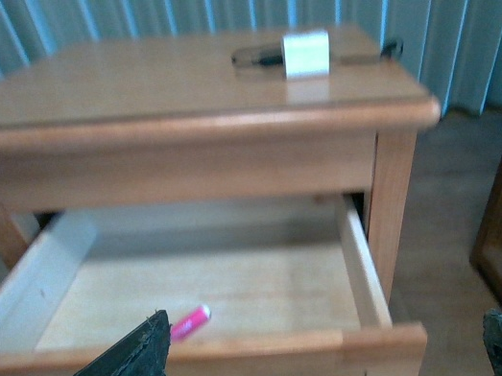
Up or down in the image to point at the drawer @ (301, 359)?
down
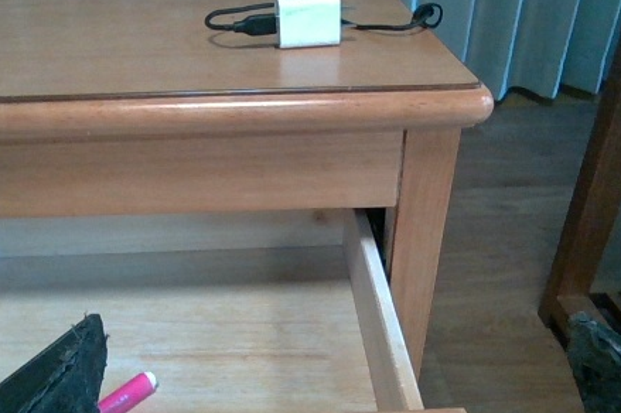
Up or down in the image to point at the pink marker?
down
